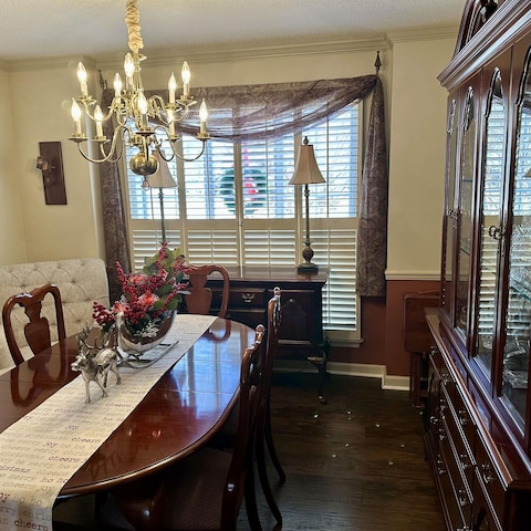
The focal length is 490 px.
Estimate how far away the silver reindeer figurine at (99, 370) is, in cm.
177.5
